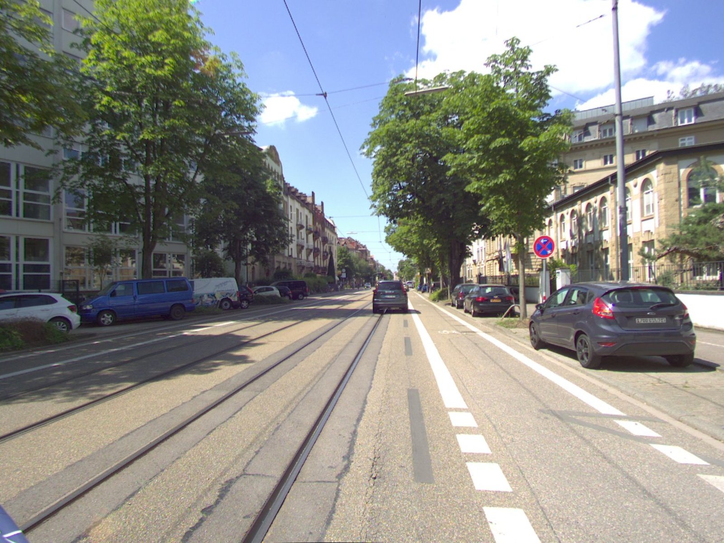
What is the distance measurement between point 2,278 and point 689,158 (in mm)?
35711

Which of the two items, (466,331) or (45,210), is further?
(45,210)

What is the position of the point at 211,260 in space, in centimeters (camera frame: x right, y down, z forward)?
(-1369, -97, 4037)

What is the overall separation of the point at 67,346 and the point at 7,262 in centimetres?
1659

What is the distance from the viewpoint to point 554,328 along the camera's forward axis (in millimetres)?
9485

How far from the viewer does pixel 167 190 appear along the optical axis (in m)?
21.2

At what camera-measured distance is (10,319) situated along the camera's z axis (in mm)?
12475

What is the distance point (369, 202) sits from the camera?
37001 millimetres

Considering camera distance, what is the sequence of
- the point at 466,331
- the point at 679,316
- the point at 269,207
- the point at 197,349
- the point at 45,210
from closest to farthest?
the point at 679,316 < the point at 197,349 < the point at 466,331 < the point at 45,210 < the point at 269,207

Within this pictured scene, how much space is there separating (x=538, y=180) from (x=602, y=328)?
33.4ft

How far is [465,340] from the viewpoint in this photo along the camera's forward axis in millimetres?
12376

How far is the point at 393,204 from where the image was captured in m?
39.5

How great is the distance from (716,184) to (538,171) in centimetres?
1091

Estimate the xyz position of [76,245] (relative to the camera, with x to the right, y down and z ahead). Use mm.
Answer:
(-18637, -1632, 28337)

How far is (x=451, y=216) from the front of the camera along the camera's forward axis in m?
30.9

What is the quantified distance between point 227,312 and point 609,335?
21602mm

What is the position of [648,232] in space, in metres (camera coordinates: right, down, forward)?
(16.36, -2.17, 26.98)

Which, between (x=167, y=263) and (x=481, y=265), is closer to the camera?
(x=167, y=263)

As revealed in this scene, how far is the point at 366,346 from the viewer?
1070 centimetres

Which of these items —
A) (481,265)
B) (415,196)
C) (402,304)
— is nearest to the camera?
(402,304)

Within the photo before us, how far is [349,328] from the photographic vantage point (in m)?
15.9

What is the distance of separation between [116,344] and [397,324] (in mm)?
9710

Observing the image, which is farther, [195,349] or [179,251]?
[179,251]
